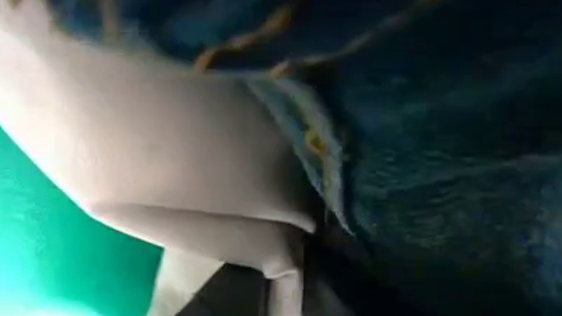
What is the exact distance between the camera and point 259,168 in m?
0.088

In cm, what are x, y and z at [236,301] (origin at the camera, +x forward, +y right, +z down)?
(6.9, -0.7, 2.2)

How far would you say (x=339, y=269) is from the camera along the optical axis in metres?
0.083

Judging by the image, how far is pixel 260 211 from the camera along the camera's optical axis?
0.296 feet

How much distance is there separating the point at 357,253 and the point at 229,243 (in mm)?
24

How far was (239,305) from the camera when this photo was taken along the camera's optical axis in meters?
0.067

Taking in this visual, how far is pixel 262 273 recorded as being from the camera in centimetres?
8.5

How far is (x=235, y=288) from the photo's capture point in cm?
7.3

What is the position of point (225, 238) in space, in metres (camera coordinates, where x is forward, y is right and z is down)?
(0.088, -0.011, 0.016)

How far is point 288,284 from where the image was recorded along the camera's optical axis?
0.295ft

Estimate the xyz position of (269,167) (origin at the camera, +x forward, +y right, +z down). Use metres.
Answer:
(0.088, -0.003, 0.002)

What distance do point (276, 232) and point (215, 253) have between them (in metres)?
0.013

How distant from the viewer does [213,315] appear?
0.063 meters

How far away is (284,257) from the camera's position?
0.291ft
